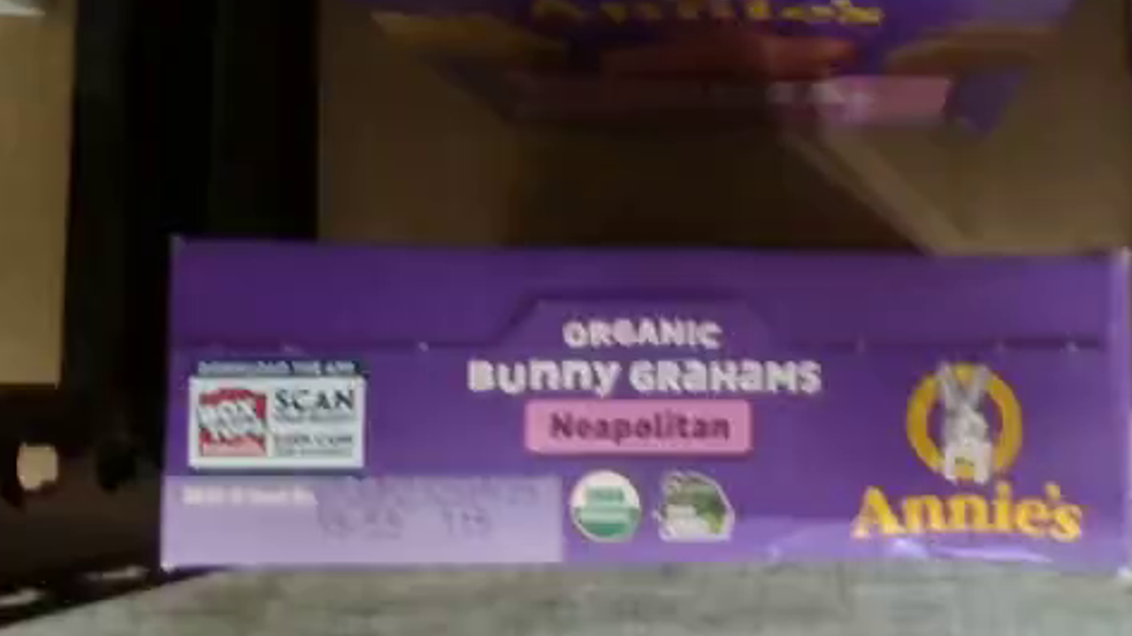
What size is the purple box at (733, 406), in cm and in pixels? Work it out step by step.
True size ≈ 13.5 cm
Opposite edges: (168, 406), (1130, 406)
Size in pixels = 1130 - 168 = 962 px
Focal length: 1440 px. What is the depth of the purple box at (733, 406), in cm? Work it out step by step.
Distance = focal length * true size / size in pixels = 1440 * 13.5 / 962 = 20.2 cm
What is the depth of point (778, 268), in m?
0.20
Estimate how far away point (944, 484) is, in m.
0.20
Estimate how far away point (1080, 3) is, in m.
0.41
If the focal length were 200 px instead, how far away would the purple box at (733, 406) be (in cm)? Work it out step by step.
Distance = focal length * true size / size in pixels = 200 * 13.5 / 962 = 2.8 cm
